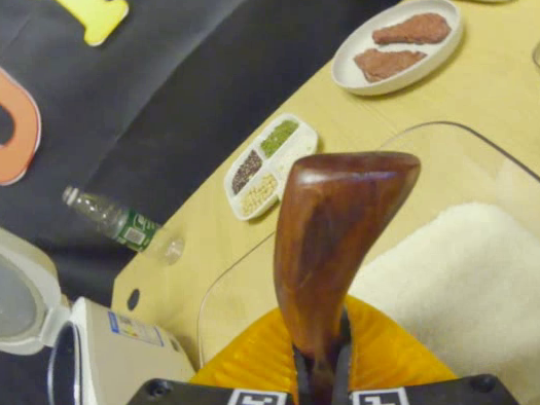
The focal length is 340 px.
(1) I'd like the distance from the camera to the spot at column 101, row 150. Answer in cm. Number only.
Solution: 65.0
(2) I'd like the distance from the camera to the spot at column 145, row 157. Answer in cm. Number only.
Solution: 68.0
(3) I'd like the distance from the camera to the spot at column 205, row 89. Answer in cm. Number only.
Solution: 62.0
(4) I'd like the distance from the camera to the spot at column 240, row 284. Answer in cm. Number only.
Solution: 39.0
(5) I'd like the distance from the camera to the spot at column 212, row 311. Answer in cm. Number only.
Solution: 40.4
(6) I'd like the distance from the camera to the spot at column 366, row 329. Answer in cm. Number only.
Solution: 11.3
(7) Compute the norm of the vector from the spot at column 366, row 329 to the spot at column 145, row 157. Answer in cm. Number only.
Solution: 66.5
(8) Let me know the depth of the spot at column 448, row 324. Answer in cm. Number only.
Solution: 16.9
